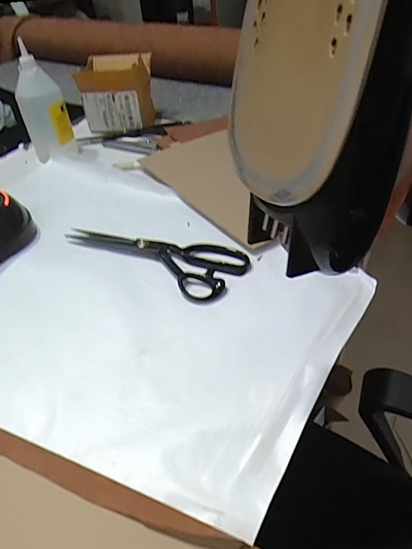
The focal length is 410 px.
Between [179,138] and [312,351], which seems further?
[179,138]

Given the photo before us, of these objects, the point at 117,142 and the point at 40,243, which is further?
the point at 117,142

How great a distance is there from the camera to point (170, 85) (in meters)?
1.033

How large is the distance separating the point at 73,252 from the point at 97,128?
1.349ft

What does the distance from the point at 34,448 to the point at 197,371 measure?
6.11 inches

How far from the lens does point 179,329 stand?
0.435 metres

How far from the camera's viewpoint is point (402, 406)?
0.483 m

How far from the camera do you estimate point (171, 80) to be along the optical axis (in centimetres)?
104.6

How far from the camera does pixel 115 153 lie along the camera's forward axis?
770 mm

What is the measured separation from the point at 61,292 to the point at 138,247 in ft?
0.365

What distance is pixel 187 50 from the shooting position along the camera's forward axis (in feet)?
3.076

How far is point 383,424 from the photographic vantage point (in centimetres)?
53.3

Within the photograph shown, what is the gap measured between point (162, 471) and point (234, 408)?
0.079 metres

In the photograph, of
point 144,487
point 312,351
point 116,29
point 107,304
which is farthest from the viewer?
point 116,29

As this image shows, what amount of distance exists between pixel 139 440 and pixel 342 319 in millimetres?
227

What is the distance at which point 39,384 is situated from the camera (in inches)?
15.84

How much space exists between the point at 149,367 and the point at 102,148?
1.779ft

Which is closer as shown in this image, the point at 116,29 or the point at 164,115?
the point at 164,115

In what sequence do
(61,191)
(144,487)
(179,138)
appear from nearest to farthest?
1. (144,487)
2. (61,191)
3. (179,138)

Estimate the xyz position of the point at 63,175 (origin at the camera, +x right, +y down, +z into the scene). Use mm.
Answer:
(-245, -170, 700)

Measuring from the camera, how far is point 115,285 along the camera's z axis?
0.495m

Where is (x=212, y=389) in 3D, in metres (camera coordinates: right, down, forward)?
(0.006, 0.106, 0.377)

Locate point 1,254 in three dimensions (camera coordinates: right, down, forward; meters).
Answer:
(-0.275, -0.026, 0.549)
